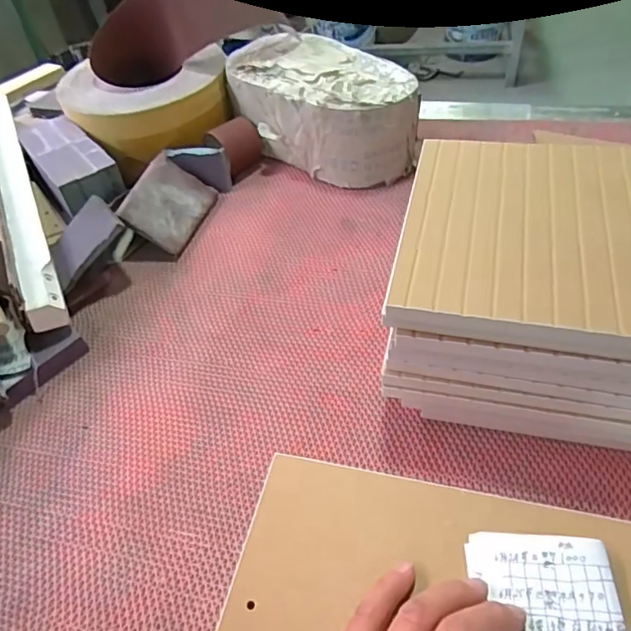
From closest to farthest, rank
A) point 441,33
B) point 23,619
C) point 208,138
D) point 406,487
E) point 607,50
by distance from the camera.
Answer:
point 406,487 → point 23,619 → point 208,138 → point 607,50 → point 441,33

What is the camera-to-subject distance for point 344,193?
0.70m

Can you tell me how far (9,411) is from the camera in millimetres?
524

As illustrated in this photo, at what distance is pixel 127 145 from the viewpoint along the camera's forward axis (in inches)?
28.32

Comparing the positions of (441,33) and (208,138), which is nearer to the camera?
(208,138)

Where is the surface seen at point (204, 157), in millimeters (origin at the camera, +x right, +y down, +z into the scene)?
(-149, -213, 699)

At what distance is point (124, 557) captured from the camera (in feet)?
1.41

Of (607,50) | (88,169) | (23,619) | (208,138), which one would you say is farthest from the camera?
(607,50)

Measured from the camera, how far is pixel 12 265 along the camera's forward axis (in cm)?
53.9

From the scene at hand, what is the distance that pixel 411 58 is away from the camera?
2.18 metres

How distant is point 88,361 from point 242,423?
18.6 cm

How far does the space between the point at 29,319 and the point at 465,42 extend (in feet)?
7.18

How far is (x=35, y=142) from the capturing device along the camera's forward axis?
68.9 cm

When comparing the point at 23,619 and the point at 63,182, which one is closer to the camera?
the point at 23,619

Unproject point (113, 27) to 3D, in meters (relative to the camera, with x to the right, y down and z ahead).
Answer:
(-0.281, -0.402, 0.724)

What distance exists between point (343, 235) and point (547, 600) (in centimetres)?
45.3

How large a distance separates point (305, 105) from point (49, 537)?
21.30 inches

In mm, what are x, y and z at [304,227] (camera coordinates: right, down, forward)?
(-14, -113, 667)

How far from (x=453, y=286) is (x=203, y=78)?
53.8cm

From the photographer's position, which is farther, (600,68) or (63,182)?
(600,68)

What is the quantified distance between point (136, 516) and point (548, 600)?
0.34 m

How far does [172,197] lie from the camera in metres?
0.67

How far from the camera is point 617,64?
1830 millimetres
